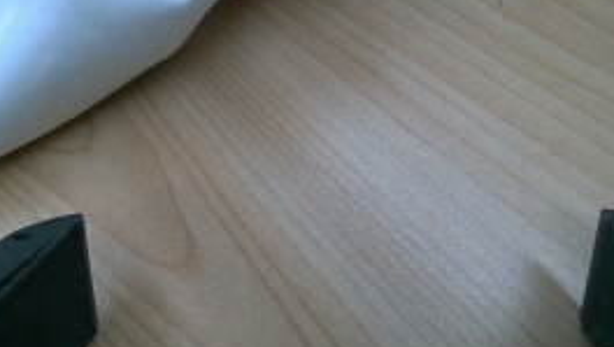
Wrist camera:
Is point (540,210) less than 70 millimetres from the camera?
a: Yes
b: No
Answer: b
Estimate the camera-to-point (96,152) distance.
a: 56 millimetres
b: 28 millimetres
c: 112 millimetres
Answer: c
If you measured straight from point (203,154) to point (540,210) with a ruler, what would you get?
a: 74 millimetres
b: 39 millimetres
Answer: a
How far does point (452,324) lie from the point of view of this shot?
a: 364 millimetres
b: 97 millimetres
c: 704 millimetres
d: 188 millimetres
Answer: b
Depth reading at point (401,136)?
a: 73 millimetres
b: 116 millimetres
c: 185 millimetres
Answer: b
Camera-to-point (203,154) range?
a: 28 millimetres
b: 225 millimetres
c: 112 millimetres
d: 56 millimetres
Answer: c
